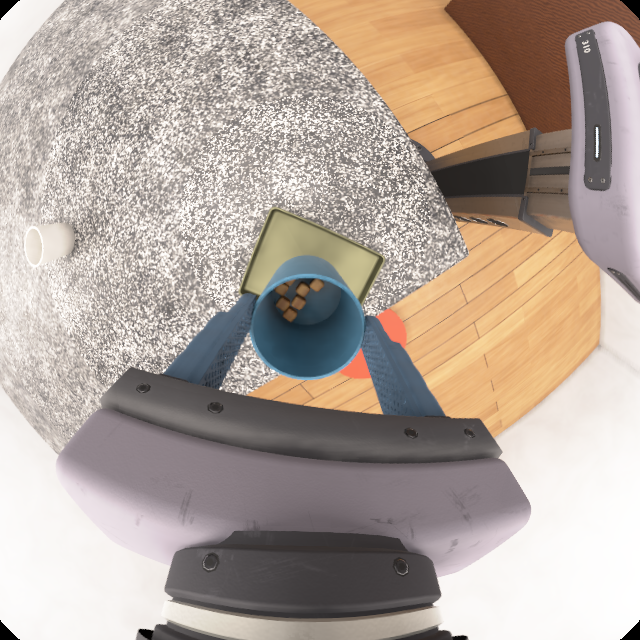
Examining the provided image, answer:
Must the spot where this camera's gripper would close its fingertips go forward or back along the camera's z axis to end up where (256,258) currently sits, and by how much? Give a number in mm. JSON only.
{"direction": "forward", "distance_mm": 174}

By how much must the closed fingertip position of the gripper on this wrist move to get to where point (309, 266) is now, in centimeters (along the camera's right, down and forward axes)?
(0.0, -4.2, 0.1)

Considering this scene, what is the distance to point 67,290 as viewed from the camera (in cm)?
37.2

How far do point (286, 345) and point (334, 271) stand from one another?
0.271 ft

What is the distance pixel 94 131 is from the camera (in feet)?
0.867

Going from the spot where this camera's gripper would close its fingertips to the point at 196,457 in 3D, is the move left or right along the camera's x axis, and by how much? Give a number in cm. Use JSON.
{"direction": "left", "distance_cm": 1.9}

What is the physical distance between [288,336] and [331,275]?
0.097m

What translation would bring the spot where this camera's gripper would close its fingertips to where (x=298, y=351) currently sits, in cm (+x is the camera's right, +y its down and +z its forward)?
(-1.2, 3.1, 4.0)

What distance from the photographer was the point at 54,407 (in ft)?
1.613

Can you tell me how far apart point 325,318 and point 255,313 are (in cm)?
12.4

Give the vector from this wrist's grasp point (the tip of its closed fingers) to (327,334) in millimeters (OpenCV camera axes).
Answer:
(16, 16, 62)

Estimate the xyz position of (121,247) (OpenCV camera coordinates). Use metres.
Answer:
(-0.344, -0.126, 0.357)

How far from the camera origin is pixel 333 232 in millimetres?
352

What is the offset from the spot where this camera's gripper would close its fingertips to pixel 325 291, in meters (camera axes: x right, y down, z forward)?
(0.015, -0.030, 0.082)

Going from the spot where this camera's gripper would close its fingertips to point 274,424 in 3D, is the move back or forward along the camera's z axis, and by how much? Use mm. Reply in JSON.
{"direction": "back", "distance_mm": 141}

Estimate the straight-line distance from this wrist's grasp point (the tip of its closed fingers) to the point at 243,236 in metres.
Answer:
0.230

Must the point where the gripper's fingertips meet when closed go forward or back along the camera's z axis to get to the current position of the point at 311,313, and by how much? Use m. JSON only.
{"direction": "forward", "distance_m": 0.091}

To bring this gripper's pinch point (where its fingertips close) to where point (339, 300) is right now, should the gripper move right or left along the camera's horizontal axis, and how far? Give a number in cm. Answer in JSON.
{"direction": "right", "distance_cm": 3.0}

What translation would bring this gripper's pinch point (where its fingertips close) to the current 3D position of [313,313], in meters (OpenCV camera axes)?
(0.001, -0.006, 0.092)

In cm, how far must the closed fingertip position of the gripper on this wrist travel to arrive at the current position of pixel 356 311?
3.9
